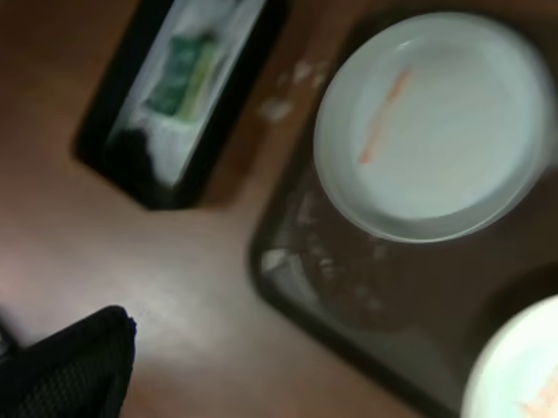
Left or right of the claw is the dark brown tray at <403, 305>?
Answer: right
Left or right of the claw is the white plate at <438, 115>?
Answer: right
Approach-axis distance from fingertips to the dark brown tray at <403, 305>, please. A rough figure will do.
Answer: approximately 0.20 m
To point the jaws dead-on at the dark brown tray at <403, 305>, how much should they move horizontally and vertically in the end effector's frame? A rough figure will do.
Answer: 0.04 m to the right and 0.17 m down
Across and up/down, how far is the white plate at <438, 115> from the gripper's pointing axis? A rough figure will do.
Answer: 0.07 m to the right and 0.04 m down
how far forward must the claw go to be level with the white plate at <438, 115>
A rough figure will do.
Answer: approximately 0.28 m
